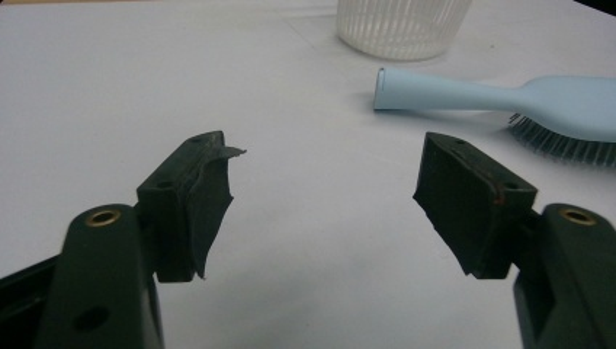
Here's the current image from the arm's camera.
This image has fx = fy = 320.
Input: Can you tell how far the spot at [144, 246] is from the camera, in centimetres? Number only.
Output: 6.9
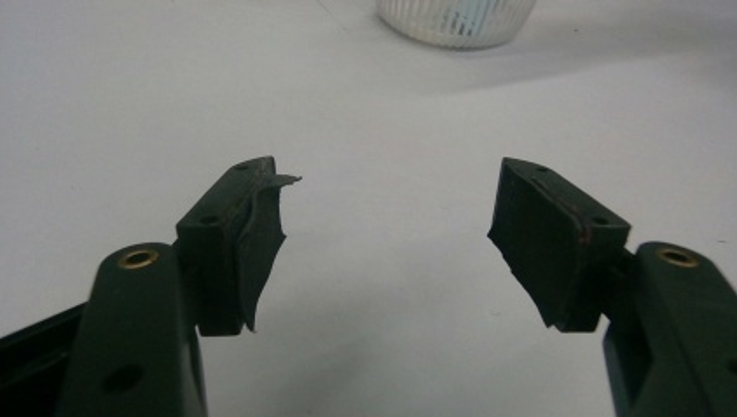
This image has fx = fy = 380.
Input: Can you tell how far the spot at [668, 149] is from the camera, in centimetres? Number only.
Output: 24.0
